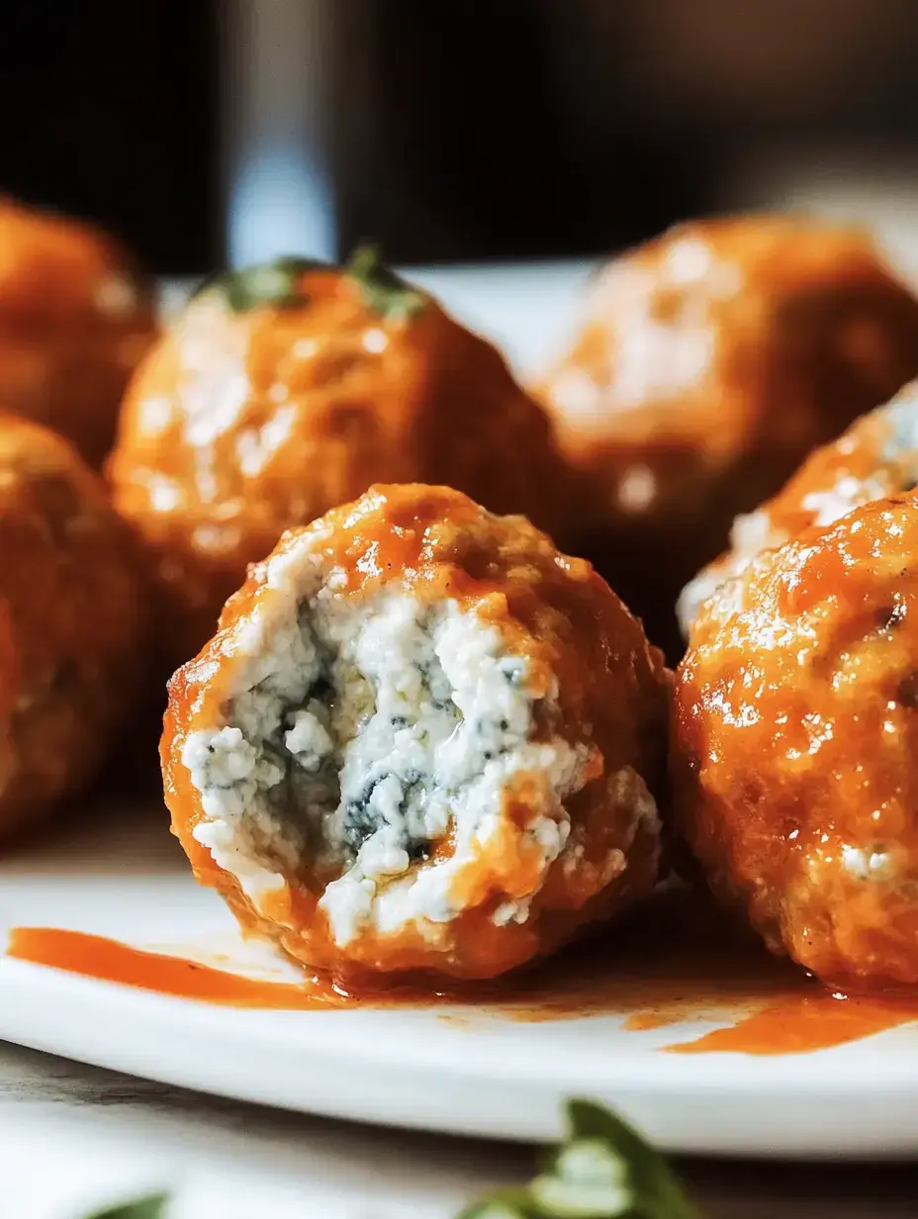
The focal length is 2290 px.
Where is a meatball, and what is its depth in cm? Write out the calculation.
Location: (420, 741)
Edges: (161, 749), (662, 737)
Apparent span = sqrt((662 - 161)**2 + (749 - 737)**2) = 501 px
True span ~ 3.8 cm
Distance = focal length * true span / apparent span = 2290 * 3.8 / 501 = 17.4 cm
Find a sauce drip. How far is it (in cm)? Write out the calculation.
Location: (162, 971)
Edges: (11, 941), (345, 1004)
Apparent span = sqrt((345 - 11)**2 + (1004 - 941)**2) = 340 px
True span ~ 2.6 cm
Distance = focal length * true span / apparent span = 2290 * 2.6 / 340 = 17.5 cm
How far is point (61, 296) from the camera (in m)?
0.270
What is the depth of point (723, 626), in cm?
18.0
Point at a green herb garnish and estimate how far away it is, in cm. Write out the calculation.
Location: (263, 284)
Edges: (195, 295), (328, 268)
Apparent span = sqrt((328 - 195)**2 + (295 - 268)**2) = 136 px
True span ~ 1.4 cm
Distance = focal length * true span / apparent span = 2290 * 1.4 / 136 = 23.6 cm
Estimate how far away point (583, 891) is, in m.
0.173
